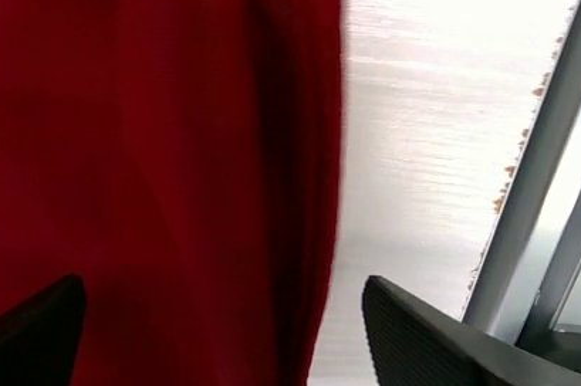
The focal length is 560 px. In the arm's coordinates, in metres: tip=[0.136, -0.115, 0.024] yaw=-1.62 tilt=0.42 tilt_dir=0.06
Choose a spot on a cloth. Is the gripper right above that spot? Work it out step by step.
Cloth: at (49, 77)
Where the gripper would land: (222, 287)
Error right in the picture: about -0.042 m
Error up in the picture: about 0.054 m
Picture right, in the arm's axes = (cos(yaw), sin(yaw)) = (cos(-1.62), sin(-1.62)) = (-0.049, -0.999)
Picture up, in the arm's axes = (-sin(yaw), cos(yaw)) = (0.999, -0.049)
Move = error right * picture right + error up * picture up = -0.042 * (-0.049, -0.999) + 0.054 * (0.999, -0.049) = (0.056, 0.039) m
New position = tip + move = (0.136, -0.115) + (0.056, 0.039) = (0.192, -0.076) m
Distance to move = sqrt(0.056^2 + 0.039^2) = 0.068 m
Lined up (within 0.02 m)? 0.068 >= 0.02, so no
